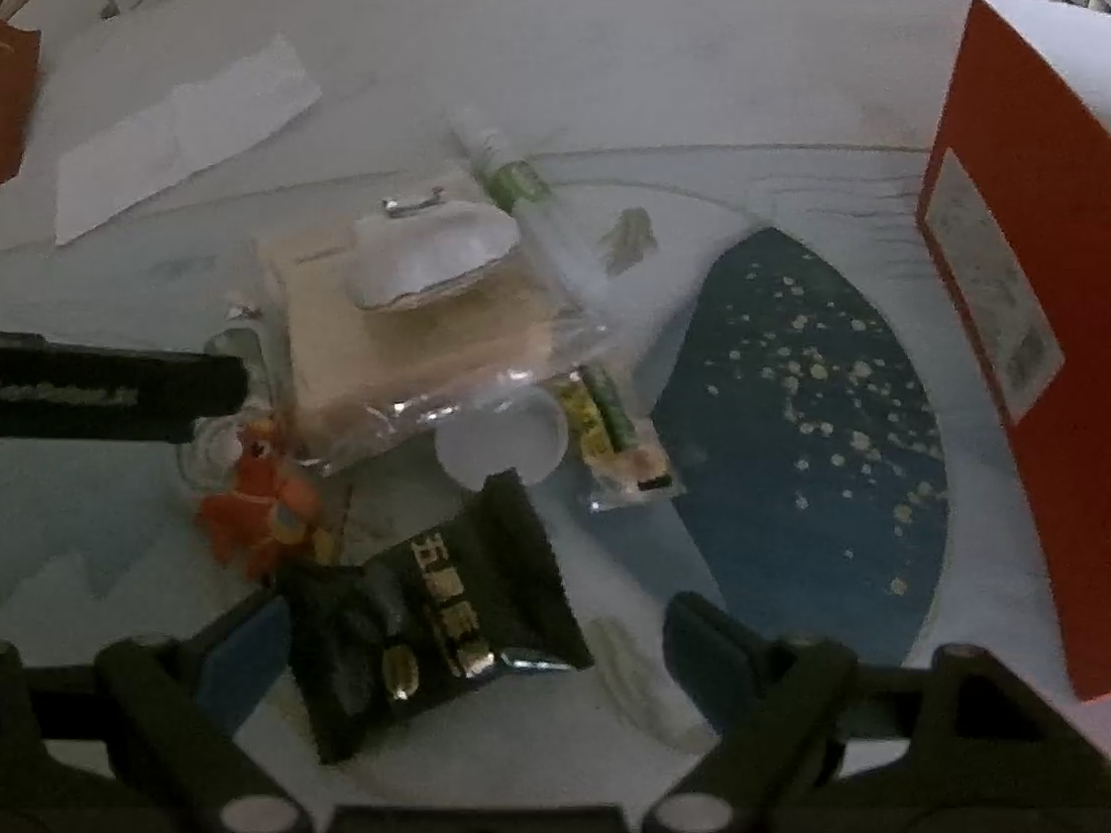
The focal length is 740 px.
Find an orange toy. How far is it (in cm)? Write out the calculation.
Pixel: (268, 521)
Opposite edges: (204, 530), (306, 478)
Span in the image = √((306 - 204)² + (530 - 478)²) = 114 px
True span ≈ 3.5 cm
Depth = focal length · true span / span in the image = 740 · 3.5 / 114 = 22.7 cm
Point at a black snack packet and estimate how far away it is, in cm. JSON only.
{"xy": [466, 605], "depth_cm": 18.1}
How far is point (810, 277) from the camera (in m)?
0.256
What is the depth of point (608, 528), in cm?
21.7
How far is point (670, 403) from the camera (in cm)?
23.7
